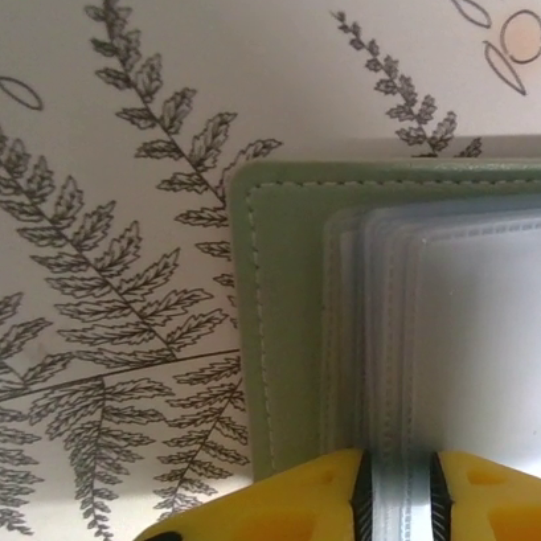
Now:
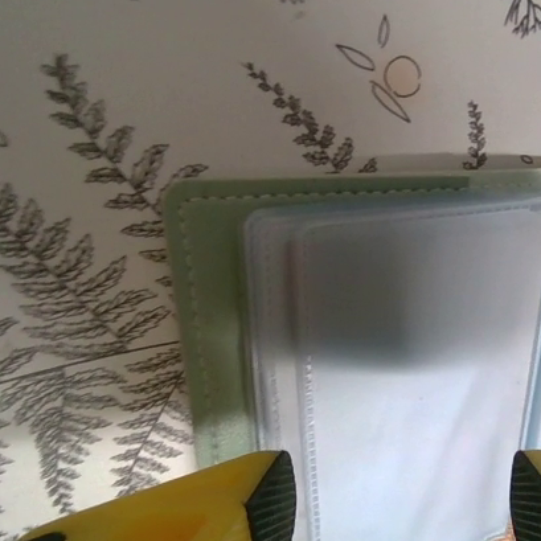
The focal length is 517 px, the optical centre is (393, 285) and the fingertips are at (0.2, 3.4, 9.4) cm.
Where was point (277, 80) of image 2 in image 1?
[372, 35]
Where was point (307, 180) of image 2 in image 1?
[402, 165]
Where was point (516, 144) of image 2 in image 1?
out of view
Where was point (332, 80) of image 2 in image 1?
[439, 38]
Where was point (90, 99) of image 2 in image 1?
[144, 53]
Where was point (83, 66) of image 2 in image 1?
[137, 10]
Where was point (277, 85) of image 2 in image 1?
[372, 42]
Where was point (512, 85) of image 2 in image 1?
out of view
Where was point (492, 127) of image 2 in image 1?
out of view
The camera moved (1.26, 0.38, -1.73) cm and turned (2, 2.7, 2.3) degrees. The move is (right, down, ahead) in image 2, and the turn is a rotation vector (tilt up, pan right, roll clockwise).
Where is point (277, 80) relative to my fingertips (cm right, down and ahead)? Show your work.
Same point in image 1: (372, 35)
Lens distortion: small
Corrected for the turn = (372, 35) rotated by (-2, -2.7, -2.3) degrees = (339, 58)
Shift in x = 339 - 277 = 62 px
Pixels from centre = 339 - 393 = -54 px
Depth = (focal length * move right - pixels from centre * move ahead) / shift = (517 * 1.26 - (-54) * (-1.73)) / 62 = (651.42 - 93.42) / 62 = 558 / 62 = 9.0 cm
Right of the camera = (x - centre x) * depth / focal length = (277 - 393) * 9.0 / 517 = -2.0 cm
Down from the camera = (y - centre y) * depth / focal length = (80 - 285) * 9.0 / 517 = -3.6 cm
From the fingertips = (right, down, depth) - fingertips = (-2.0, -3.6, 9.0) - (0.2, 3.4, 9.4) = (-2.2, -7.0, -0.4) cm
Is that point where the fingertips would close? no
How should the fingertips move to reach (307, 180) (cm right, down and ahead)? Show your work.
Same point in image 1: (402, 165)
Lens distortion: small
Corrected for the turn = (402, 165) rotated by (-2, -2.7, -2.3) degrees = (373, 184)
Shift in x = 373 - 307 = 66 px
Pixels from centre = 373 - 393 = -20 px
Depth = (focal length * move right - pixels from centre * move ahead) / shift = (517 * 1.26 - (-20) * (-1.73)) / 66 = (651.42 - 34.6) / 66 = 616.82 / 66 = 9.3 cm
Right of the camera = (x - centre x) * depth / focal length = (307 - 393) * 9.3 / 517 = -1.5 cm
Down from the camera = (y - centre y) * depth / focal length = (180 - 285) * 9.3 / 517 = -1.9 cm
From the fingertips = (right, down, depth) - fingertips = (-1.5, -1.9, 9.3) - (0.2, 3.4, 9.4) = (-1.7, -5.3, -0.1) cm
Is that point where the fingertips would close? no
